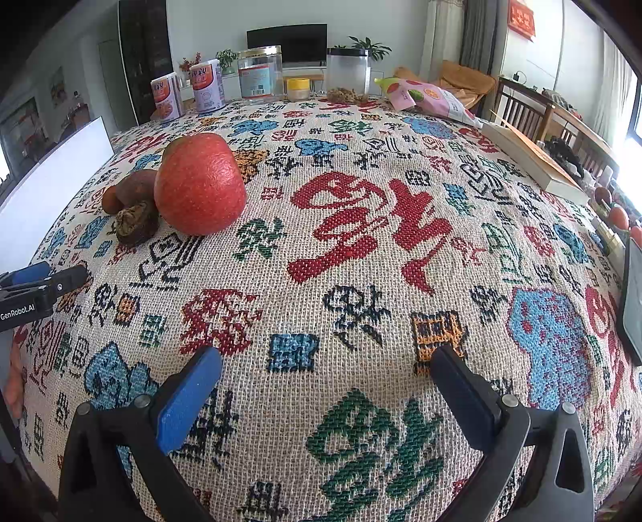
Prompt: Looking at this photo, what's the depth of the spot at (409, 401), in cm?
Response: 9.8cm

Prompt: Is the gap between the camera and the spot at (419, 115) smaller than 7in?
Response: no

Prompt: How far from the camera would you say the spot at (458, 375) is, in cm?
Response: 7.8cm

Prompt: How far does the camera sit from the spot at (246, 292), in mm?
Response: 134mm

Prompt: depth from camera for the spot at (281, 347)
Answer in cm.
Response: 11.5cm

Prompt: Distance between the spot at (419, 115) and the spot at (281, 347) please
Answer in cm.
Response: 46.5cm

